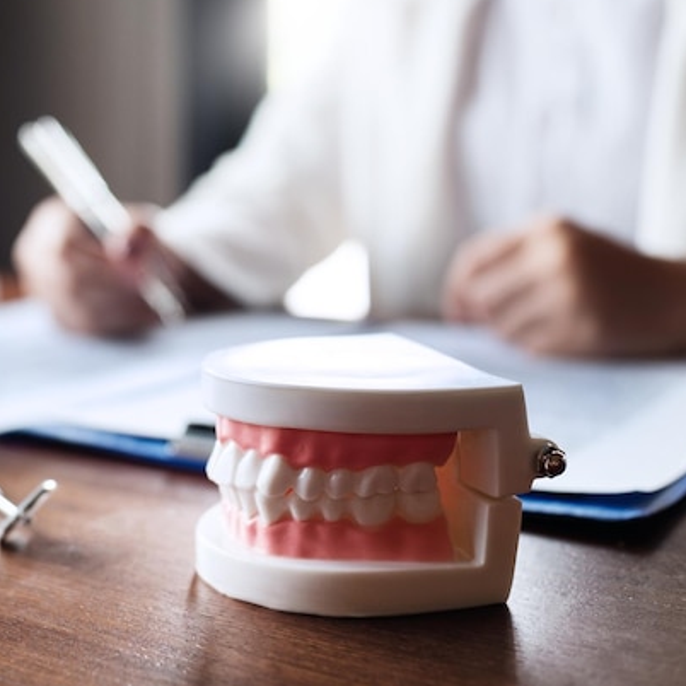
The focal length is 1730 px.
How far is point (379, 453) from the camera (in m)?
0.391
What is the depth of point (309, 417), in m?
0.389
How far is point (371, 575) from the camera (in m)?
0.393
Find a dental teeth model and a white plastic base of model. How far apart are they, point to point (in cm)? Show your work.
Dental teeth model: pixel (364, 478), depth ~ 39.2 cm
White plastic base of model: pixel (369, 577), depth ~ 39.3 cm
Gap in the image plane ~ 2.3 cm
Depth gap = 39.3 - 39.2 = 0.1 cm
Distance = sqrt(gap in the image plane**2 + depth gap**2) = sqrt(2.3**2 + 0.1**2) = 2.3 cm
